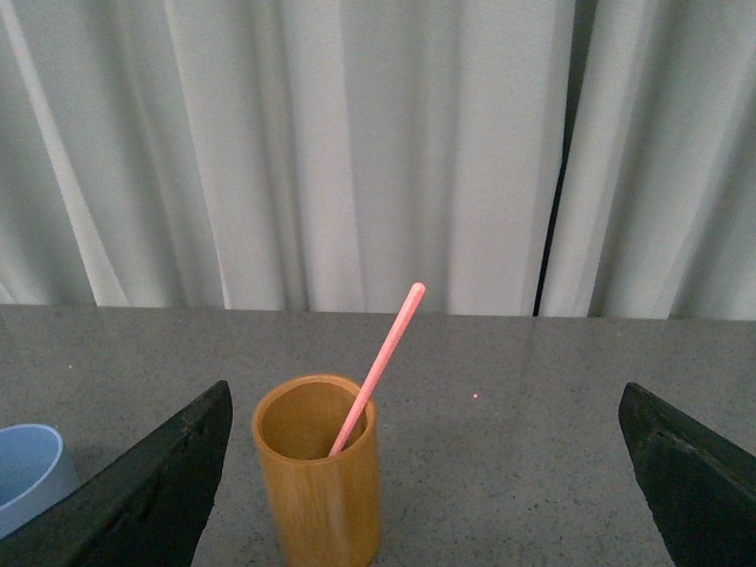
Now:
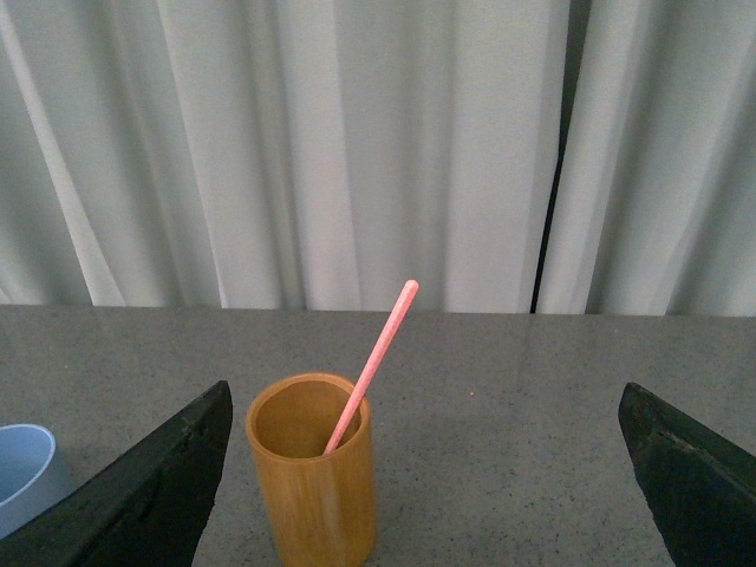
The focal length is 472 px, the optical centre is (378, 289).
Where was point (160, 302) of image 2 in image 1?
[163, 303]
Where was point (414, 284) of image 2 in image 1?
[420, 287]
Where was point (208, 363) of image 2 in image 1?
[212, 364]
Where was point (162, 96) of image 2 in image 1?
[167, 97]
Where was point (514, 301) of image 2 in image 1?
[517, 304]
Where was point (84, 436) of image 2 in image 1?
[88, 436]
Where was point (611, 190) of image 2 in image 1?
[614, 194]
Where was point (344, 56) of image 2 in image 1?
[350, 58]
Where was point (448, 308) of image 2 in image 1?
[451, 311]
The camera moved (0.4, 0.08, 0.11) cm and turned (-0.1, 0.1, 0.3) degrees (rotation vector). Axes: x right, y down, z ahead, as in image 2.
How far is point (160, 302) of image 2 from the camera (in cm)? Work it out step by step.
Same point in image 1: (163, 303)
Lens distortion: small
With the camera's turn undone = (163, 303) rotated by (0.1, -0.1, -0.3) degrees = (162, 303)
Shift in x = 162 − 160 = 2 px, too small to triangulate
Estimated depth ≈ 69.2 cm
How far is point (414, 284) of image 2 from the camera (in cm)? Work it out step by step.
Same point in image 1: (420, 287)
Lens distortion: small
With the camera's turn undone = (420, 287) rotated by (0.1, -0.1, -0.3) degrees = (419, 286)
Shift in x = 419 − 414 = 5 px, too small to triangulate
Estimated depth ≈ 29.2 cm
